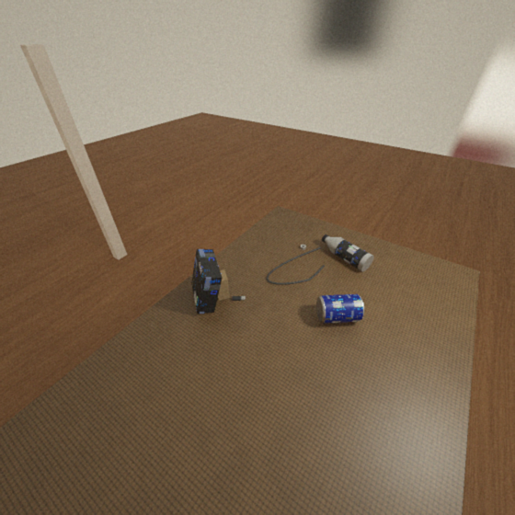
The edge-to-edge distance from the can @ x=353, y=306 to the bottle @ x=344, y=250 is 14.8 centimeters.
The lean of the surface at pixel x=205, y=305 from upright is 0 degrees.
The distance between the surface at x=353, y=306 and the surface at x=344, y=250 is 26.2 centimeters.
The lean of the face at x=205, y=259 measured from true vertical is 76 degrees.
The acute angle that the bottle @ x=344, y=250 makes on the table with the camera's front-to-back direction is 39 degrees.
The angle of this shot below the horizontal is 40 degrees.
